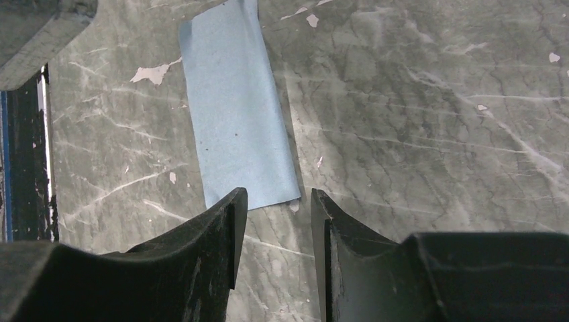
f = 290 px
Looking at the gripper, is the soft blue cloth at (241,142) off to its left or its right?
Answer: left
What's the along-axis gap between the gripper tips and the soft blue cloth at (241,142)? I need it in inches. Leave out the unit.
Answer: 1.9
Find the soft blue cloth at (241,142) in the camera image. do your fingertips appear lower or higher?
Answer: lower
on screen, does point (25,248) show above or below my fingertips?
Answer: below
